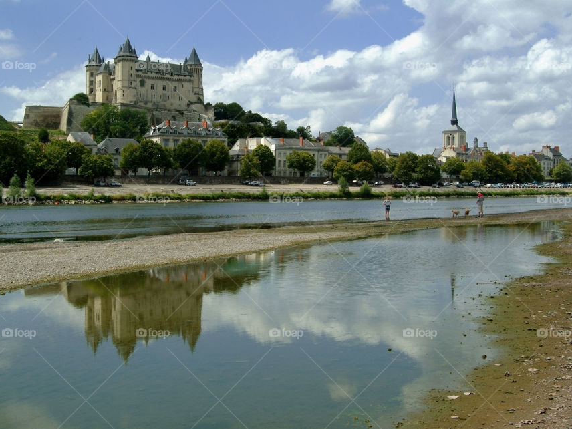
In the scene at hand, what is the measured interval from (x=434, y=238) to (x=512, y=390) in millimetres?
22502

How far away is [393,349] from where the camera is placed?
11.1 meters

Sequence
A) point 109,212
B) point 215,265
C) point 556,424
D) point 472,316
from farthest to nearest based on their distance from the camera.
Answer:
point 109,212
point 215,265
point 472,316
point 556,424

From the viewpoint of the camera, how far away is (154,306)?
14533 millimetres

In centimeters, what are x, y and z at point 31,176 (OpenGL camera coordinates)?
(-3140, 466, -7171)

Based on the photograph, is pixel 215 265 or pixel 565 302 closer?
pixel 565 302

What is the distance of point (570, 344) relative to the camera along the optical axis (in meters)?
10.5

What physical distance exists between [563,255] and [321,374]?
1626 centimetres

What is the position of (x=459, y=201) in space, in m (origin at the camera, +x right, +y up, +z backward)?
(23.61, 1.77, -80.34)

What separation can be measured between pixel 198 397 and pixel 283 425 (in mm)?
1672

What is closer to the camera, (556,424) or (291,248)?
(556,424)

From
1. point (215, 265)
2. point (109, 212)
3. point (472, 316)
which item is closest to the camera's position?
point (472, 316)

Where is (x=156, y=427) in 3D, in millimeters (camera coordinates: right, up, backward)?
(-1799, -2946, -8072)

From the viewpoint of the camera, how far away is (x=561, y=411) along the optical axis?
303 inches

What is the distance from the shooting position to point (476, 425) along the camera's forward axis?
7.59m

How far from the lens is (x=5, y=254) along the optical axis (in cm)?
2253

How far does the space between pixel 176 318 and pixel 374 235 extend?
20082mm

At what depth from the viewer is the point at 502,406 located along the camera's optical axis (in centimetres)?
811

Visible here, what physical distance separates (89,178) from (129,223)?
40591 mm

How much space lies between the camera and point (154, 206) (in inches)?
2422

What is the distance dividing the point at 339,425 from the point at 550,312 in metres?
7.12

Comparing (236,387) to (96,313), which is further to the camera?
(96,313)

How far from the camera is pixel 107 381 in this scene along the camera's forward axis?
31.8 feet
